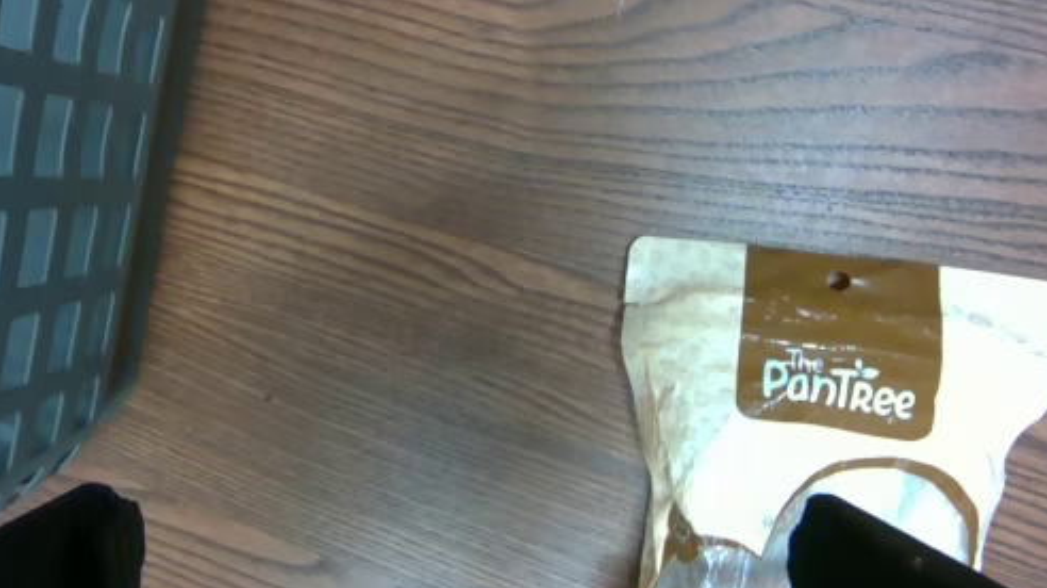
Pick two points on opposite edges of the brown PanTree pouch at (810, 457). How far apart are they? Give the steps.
Real size: about 13.1 cm
Edge pixels: (643, 449), (1002, 468)
Size in pixels = sqrt((1002 - 643)^2 + (468 - 449)^2) = 360 px
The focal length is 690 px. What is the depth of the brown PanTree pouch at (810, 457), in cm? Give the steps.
Depth = focal length * real size / size in pixels = 690 * 13.1 / 360 = 25.1 cm
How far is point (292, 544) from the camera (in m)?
0.33
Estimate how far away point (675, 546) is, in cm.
25.5
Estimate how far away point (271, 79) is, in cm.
30.3
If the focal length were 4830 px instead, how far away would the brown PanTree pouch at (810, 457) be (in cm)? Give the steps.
Depth = focal length * real size / size in pixels = 4830 * 13.1 / 360 = 175.8 cm
